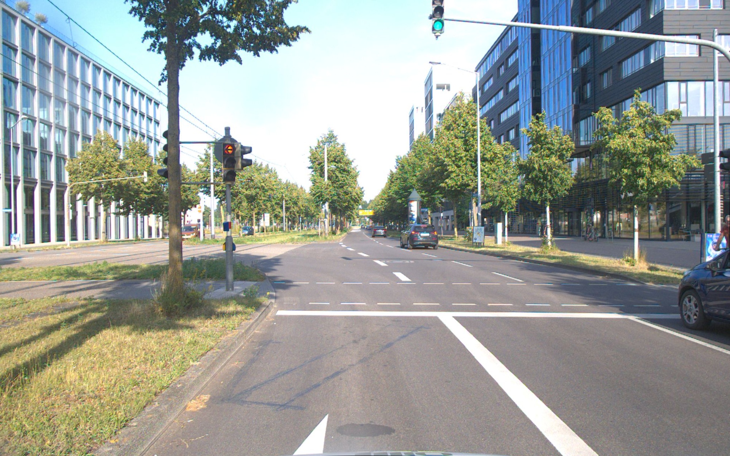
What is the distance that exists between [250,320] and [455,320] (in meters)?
3.23

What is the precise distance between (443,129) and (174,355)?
4088cm

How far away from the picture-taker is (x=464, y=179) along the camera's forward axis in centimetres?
4405

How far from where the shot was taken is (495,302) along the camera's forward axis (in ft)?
39.3

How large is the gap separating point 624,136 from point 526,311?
1016 centimetres

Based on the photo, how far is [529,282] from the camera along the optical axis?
1599cm

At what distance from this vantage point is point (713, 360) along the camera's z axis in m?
7.02

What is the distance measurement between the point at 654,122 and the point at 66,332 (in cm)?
1814

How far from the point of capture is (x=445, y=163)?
143 ft

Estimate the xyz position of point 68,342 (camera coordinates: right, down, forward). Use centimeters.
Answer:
(-362, 135, 735)

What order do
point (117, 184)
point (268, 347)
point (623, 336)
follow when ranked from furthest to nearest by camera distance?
point (117, 184)
point (623, 336)
point (268, 347)

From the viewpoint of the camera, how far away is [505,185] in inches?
1447

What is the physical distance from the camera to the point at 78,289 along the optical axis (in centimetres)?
1393

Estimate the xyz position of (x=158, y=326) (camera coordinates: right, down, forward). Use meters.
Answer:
(-2.89, 1.33, 8.34)

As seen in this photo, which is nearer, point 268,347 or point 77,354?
point 77,354

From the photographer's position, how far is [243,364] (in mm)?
6608

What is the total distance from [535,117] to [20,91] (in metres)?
62.4

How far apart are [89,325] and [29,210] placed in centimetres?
7519

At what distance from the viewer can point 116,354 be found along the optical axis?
6.44 metres

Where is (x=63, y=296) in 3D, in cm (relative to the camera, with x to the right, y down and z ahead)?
(-622, 139, 1241)

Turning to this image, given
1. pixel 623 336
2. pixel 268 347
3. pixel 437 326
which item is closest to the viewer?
pixel 268 347

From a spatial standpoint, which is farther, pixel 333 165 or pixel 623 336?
pixel 333 165

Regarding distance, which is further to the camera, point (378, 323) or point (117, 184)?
point (117, 184)
